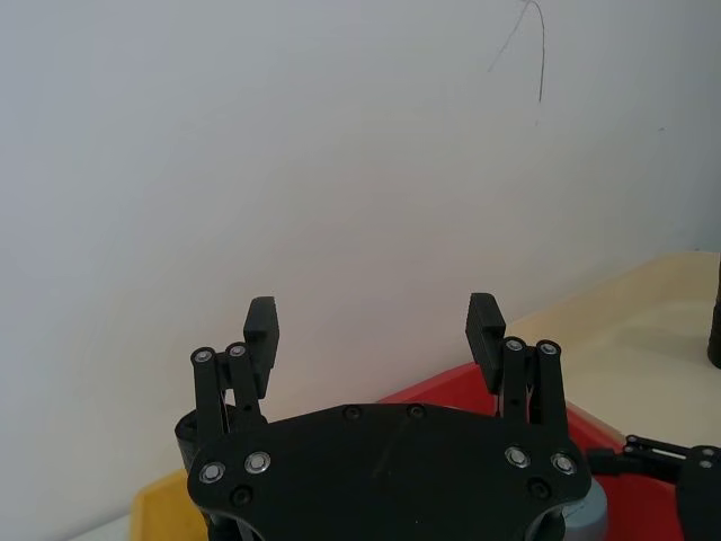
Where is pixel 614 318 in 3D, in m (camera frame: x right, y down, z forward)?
(0.353, 0.064, 0.610)

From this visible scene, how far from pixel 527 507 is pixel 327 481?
44 millimetres

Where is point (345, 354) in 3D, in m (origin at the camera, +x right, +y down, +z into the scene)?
(-0.016, 0.092, 0.499)

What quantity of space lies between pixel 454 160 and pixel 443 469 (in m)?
0.44

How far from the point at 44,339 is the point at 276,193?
0.23 m

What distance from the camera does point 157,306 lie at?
0.40m

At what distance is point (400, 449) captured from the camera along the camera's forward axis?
10.7 cm

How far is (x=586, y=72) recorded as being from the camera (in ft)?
1.78

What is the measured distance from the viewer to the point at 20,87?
1.070 feet

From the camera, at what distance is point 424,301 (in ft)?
1.75

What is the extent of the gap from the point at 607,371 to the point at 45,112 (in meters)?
0.65

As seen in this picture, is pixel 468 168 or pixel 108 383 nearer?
pixel 108 383

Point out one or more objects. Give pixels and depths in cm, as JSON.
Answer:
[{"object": "wall", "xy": [339, 135], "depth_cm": 43.5}]

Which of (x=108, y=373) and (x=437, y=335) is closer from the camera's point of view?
(x=108, y=373)

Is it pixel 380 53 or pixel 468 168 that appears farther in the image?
pixel 468 168

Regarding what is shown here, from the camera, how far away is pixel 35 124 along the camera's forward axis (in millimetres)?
336

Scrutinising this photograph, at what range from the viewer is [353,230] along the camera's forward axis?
470 millimetres

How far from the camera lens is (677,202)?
683mm
